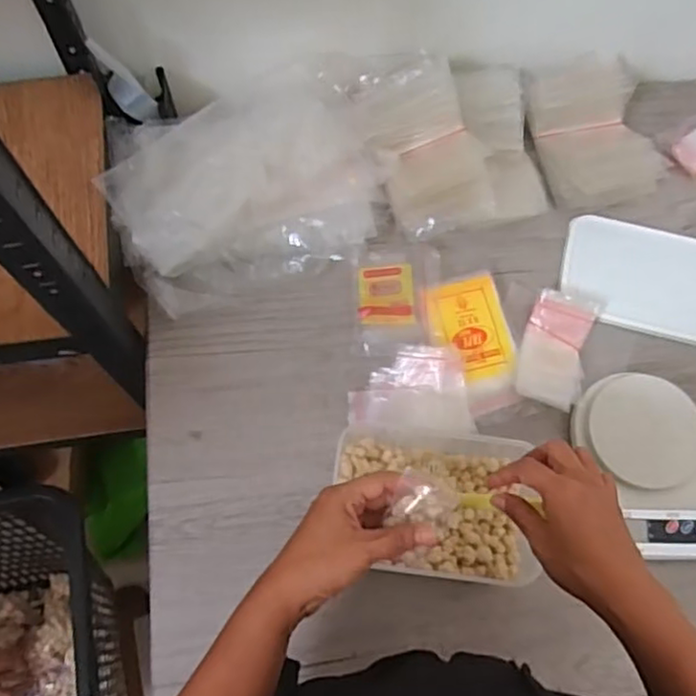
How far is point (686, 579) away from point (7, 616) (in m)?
0.789

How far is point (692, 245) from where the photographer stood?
742 millimetres

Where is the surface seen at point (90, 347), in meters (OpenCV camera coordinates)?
(-0.241, -0.001, 0.605)

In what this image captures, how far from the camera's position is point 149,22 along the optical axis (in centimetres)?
66.3

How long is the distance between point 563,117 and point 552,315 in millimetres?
255

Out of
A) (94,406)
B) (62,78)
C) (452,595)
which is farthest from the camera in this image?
(94,406)

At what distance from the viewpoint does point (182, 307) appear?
687 mm

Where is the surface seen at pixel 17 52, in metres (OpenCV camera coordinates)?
(-0.333, -0.297, 0.661)

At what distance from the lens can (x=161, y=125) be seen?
719 mm

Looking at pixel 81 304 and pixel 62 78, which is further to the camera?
pixel 62 78

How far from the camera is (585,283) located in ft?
2.404

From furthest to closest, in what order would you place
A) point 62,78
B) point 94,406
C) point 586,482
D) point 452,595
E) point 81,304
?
point 94,406, point 62,78, point 452,595, point 81,304, point 586,482

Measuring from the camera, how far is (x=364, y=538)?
1.518 feet

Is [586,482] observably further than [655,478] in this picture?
No

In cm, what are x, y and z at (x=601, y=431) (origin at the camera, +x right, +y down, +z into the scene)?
(24.9, 8.2, 64.3)

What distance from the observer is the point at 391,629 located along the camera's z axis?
0.603 m

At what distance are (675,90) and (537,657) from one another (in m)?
0.669

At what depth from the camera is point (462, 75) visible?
2.506 ft

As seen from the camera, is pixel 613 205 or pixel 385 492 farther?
pixel 613 205

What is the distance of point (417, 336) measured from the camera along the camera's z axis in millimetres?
687

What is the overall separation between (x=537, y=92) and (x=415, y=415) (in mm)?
418

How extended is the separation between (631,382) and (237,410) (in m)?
0.395

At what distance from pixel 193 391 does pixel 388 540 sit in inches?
11.69
